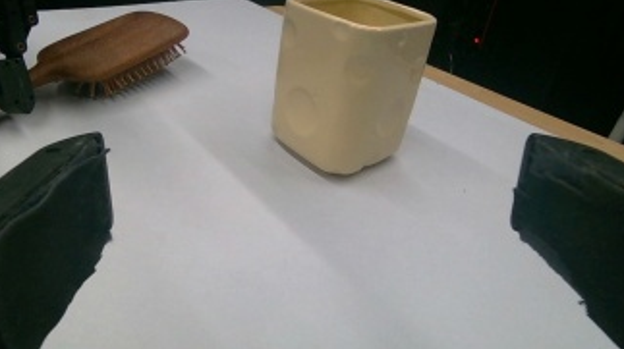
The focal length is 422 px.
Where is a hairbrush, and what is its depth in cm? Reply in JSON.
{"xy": [116, 45], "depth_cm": 36.5}
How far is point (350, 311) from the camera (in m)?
0.20
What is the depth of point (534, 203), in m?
0.08
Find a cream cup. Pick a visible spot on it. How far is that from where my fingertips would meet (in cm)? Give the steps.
Where the fingertips would meet: pixel (307, 143), depth: about 11.2 cm
Cream cup: pixel (348, 75), depth: about 25.2 cm
Ahead = object depth - fingertip depth = 25.2 - 11.2 = 14.0 cm
Right of the fingertips: about 3.6 cm
Down from the fingertips: about -3.2 cm
Straight-line distance = sqrt(ahead^2 + right^2 + down^2) = sqrt(14.0^2 + 3.6^2 + (-3.2)^2) = 14.8 cm
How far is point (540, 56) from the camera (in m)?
1.48
